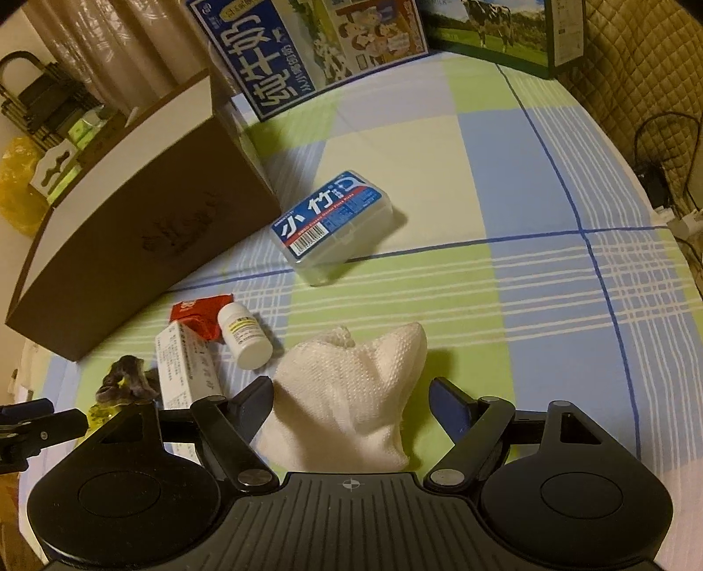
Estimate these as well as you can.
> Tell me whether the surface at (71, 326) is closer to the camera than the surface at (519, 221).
no
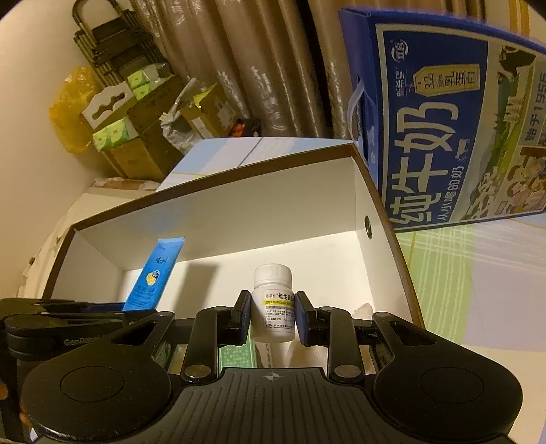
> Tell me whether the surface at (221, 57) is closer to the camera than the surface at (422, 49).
no
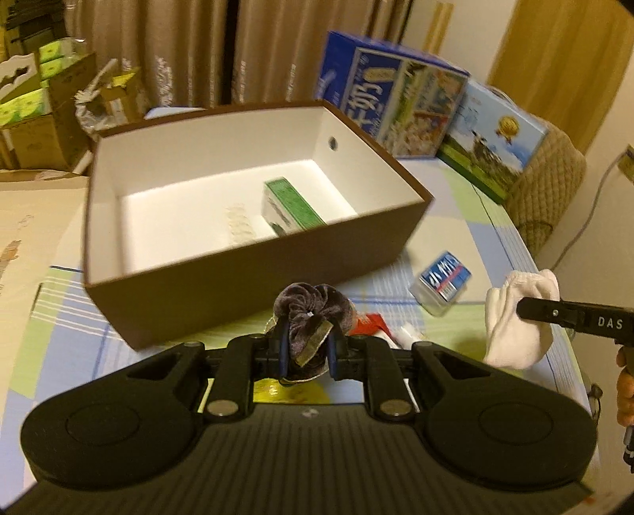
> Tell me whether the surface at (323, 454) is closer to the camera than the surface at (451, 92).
yes
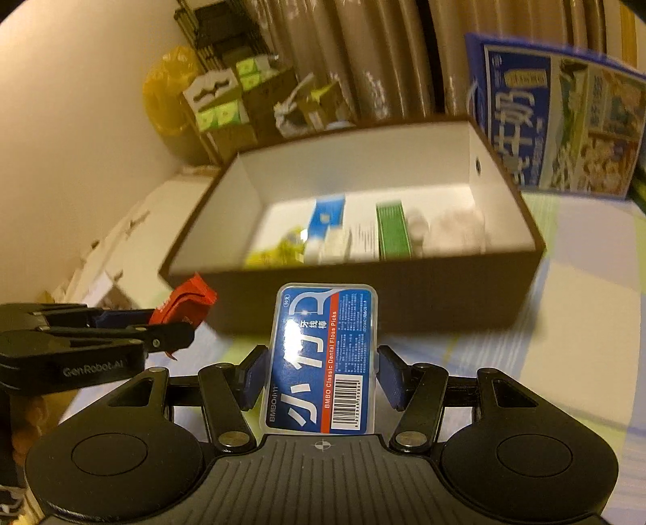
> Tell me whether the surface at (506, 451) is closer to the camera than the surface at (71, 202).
yes
